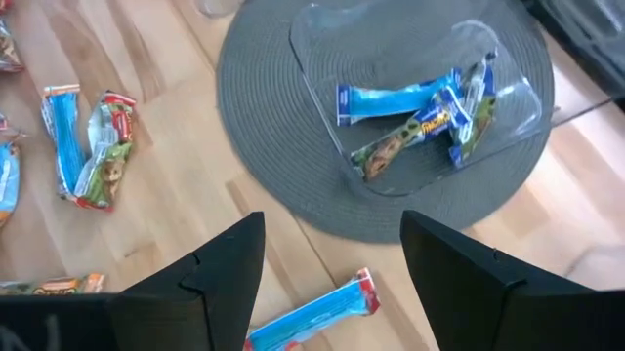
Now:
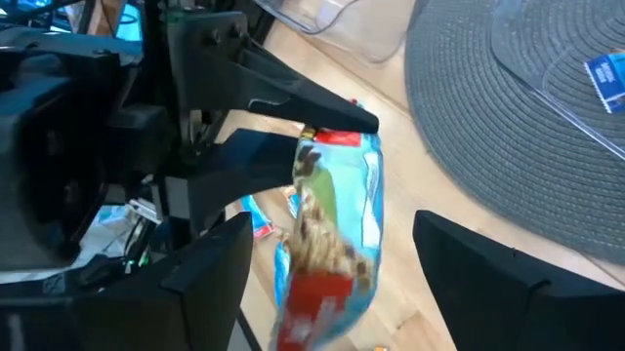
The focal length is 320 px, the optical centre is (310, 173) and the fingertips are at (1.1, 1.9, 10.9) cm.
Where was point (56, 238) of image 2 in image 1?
out of view
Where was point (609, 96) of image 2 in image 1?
[341, 113]
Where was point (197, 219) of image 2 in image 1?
out of view
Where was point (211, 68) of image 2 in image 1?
out of view
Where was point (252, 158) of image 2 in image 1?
out of view
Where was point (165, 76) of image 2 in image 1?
out of view
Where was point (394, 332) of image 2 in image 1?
[119, 260]
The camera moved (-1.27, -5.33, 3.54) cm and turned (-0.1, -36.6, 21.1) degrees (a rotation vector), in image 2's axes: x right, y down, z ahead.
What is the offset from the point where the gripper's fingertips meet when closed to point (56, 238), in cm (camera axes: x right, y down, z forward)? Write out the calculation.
Same point in image 1: out of view, so can't triangulate
Depth ≈ 9.8 cm
Right of the camera = (x - centre x) · depth / focal length = (56 - 310) · 9.8 / 320 = -7.8 cm
Down from the camera = (y - centre y) · depth / focal length = (238 - 173) · 9.8 / 320 = 2.0 cm
From the fingertips = (right, down, depth) - fingertips = (-7.8, 2.0, 9.8) - (1.1, 1.9, 10.9) = (-8.9, 0.1, -1.1) cm
Between the fingers? no
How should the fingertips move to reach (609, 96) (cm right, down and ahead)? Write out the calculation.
Same point in image 1: (341, 113)
Lens distortion: small
With the camera's turn undone = (341, 113) rotated by (0.1, 36.6, -21.1) degrees = (556, 39)
Disparity in y = 39 - 96 = -57 px
Pixels from centre = 39 - 173 = -134 px
Depth = (focal length · move down - pixels from centre · move ahead) / disparity = (320 · (-5.33) - (-134) · 3.54) / (-57) = (-1705.6 - (-474.36)) / (-57) = -1231.24 / (-57) = 21.6 cm
Right of the camera ≈ 20.5 cm
Down from the camera ≈ -5.4 cm
From the fingertips = (right, down, depth) - fingertips = (20.5, -5.4, 21.6) - (1.1, 1.9, 10.9) = (19.4, -7.3, 10.7) cm
Between the fingers? no
